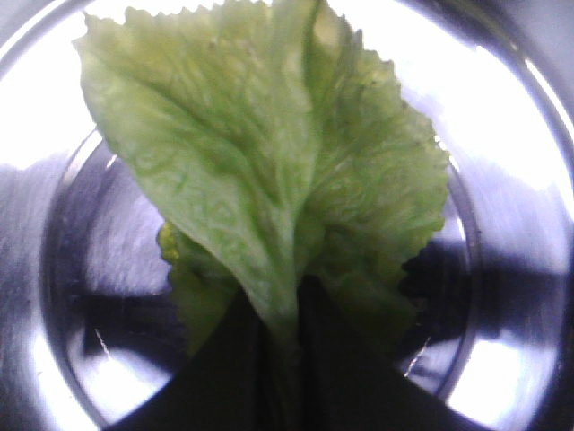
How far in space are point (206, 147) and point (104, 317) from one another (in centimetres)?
6.8

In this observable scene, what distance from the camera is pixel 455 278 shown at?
132 mm

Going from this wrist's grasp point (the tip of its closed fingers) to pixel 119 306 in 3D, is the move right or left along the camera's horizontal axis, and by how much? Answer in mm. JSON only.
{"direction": "left", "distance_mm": 47}

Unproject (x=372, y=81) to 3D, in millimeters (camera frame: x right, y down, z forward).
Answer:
(23, -27, 105)

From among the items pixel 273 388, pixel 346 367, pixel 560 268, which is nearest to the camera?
pixel 346 367

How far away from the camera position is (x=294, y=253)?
10.3cm

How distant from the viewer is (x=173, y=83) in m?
0.097

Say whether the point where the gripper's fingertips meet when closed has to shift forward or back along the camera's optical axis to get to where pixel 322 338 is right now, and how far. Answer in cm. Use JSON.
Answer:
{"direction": "back", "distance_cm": 3.5}

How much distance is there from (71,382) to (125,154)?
0.077 metres

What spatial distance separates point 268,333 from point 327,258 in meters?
0.027

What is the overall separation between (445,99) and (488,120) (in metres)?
0.014

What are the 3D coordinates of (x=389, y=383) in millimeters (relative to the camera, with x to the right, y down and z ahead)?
(18, 29, 71)

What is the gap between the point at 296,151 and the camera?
9.9 centimetres

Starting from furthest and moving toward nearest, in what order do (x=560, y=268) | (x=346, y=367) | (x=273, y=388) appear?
(x=560, y=268)
(x=273, y=388)
(x=346, y=367)

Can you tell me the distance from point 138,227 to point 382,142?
0.243 ft

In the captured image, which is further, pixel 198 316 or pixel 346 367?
pixel 198 316

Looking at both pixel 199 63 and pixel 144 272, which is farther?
pixel 144 272

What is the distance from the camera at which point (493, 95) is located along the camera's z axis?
12.7cm

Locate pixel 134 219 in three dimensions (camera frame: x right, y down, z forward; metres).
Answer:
(-0.042, 0.007, 0.132)

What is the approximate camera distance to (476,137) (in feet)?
0.422

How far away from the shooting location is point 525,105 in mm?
127

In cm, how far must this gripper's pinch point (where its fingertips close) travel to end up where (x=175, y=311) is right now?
3.2

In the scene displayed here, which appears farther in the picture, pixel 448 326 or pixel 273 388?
pixel 448 326

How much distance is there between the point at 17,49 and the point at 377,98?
0.317ft

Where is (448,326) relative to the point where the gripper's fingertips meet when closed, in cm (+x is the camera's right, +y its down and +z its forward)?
(5.1, 0.8, 1.2)

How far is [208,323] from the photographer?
4.46 inches

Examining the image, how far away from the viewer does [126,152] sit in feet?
0.320
